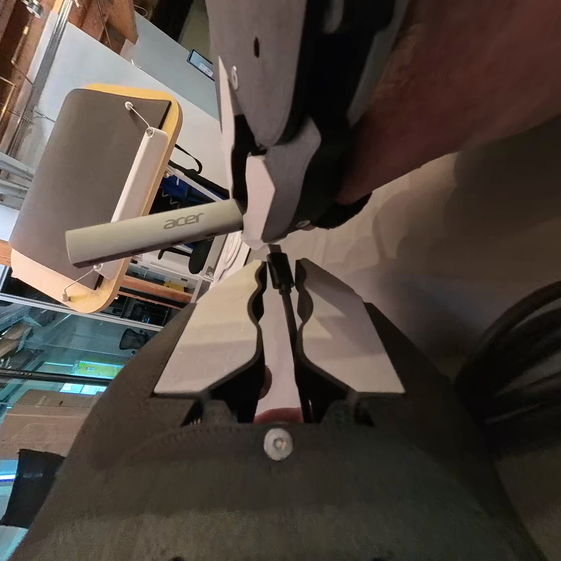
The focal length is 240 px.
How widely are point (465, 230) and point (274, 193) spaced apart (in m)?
0.09

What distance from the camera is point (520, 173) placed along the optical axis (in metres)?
0.10

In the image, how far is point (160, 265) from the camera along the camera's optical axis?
375.3cm

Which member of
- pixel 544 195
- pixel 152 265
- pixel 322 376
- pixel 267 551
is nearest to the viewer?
pixel 267 551

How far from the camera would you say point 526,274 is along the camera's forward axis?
0.09 m

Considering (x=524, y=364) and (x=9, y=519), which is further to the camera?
(x=9, y=519)

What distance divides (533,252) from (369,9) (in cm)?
9.9

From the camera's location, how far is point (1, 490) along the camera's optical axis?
410.7cm

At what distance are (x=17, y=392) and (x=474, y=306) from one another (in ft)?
18.00

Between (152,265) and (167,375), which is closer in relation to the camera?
(167,375)

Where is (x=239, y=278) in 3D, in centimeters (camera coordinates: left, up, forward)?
(1.9, 0.1, 10.8)

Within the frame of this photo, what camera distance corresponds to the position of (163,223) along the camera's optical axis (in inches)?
5.47

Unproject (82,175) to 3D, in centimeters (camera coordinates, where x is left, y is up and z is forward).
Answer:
(30.4, 16.2, 36.2)

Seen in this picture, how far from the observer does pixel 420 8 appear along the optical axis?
50 millimetres

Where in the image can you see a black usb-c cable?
[280,273]

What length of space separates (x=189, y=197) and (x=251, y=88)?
1895mm

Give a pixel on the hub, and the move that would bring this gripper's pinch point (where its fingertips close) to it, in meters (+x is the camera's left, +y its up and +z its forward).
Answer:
[152, 233], offset (0.075, 0.016, -0.007)

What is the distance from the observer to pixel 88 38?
3432 mm

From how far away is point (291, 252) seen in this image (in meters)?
0.25
